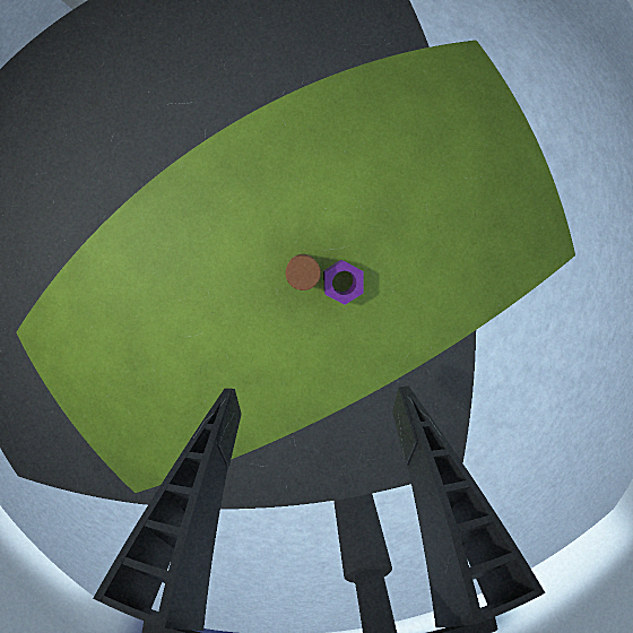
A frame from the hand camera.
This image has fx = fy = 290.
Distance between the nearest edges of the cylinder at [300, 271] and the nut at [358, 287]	4 millimeters
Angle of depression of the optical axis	75 degrees
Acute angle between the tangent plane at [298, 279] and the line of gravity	90 degrees
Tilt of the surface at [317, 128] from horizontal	0 degrees
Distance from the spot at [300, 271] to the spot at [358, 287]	53 millimeters
